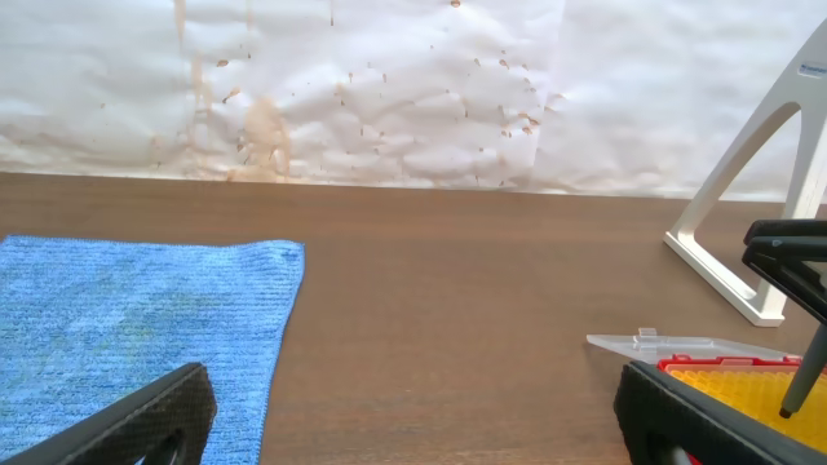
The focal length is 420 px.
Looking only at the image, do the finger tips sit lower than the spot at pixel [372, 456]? no
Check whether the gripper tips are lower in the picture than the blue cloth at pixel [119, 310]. yes
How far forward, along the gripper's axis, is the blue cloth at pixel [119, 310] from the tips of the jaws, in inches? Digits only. 7.3
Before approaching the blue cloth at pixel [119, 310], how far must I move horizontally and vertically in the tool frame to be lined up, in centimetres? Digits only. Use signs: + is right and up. -24.2, -13.0
